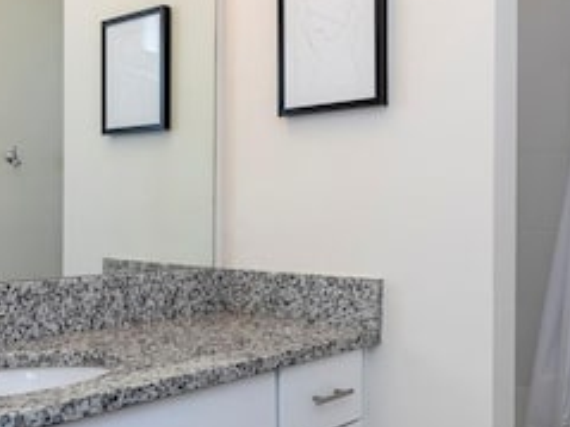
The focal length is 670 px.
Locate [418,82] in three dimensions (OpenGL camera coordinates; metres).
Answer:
(0.31, 0.30, -1.50)

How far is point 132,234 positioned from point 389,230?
0.70 meters

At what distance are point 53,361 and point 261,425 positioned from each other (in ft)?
1.54

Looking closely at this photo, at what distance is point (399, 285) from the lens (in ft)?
5.06

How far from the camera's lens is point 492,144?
1389 millimetres

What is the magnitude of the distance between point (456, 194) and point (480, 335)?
31cm

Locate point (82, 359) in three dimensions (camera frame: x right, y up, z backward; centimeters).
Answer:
(-42, -31, -145)

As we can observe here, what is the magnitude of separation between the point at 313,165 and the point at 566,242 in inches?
45.2

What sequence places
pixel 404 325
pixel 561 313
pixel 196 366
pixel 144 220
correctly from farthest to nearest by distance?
pixel 561 313
pixel 144 220
pixel 404 325
pixel 196 366

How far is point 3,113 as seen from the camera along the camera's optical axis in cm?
159

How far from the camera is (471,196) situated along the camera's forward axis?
4.64ft

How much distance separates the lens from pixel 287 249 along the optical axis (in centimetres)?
178

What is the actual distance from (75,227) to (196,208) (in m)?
0.34

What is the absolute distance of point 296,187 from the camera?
1.75 meters

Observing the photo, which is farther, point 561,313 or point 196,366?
point 561,313

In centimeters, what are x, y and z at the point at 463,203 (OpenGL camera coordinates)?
(39, 2, -143)

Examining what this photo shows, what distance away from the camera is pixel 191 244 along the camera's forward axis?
189cm

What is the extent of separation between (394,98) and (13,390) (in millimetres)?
1022

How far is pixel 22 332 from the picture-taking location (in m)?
1.54

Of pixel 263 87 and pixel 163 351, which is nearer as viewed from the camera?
pixel 163 351

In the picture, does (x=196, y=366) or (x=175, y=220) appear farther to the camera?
(x=175, y=220)

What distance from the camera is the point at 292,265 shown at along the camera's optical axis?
1.77m

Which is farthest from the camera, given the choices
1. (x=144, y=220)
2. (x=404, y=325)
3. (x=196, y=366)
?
(x=144, y=220)
